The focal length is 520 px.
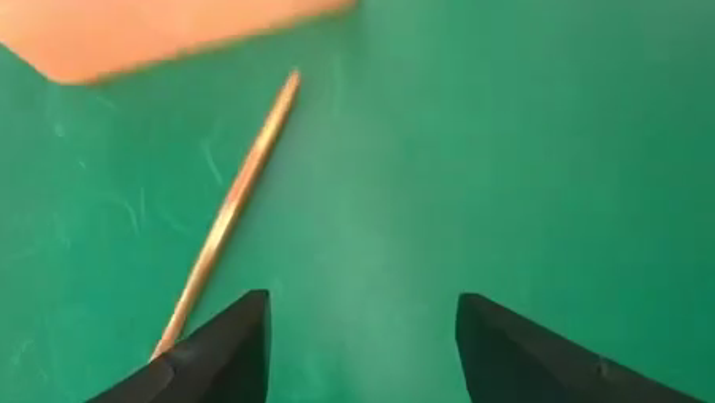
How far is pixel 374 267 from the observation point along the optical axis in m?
0.234

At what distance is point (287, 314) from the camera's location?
0.222m

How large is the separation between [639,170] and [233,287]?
8.19 inches

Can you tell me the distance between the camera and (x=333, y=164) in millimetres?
249

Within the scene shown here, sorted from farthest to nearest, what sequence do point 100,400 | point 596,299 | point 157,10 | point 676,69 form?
1. point 676,69
2. point 596,299
3. point 157,10
4. point 100,400

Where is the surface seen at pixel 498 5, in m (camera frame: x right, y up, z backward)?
(0.077, 0.108, -0.294)

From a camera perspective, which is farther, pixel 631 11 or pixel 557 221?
pixel 631 11

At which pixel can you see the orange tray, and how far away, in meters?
(148, 5), 0.209 meters

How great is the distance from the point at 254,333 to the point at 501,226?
0.186m

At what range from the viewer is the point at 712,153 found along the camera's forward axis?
0.277m

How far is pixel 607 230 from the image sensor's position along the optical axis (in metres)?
0.255

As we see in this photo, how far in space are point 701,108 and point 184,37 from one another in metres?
0.267

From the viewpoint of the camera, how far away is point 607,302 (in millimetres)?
243

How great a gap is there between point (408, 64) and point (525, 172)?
8.1cm

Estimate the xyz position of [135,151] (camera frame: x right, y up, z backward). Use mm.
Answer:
(-106, 24, -239)

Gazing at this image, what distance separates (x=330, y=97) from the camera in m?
0.262

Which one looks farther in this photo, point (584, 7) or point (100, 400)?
point (584, 7)

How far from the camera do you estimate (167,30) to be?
22.6cm
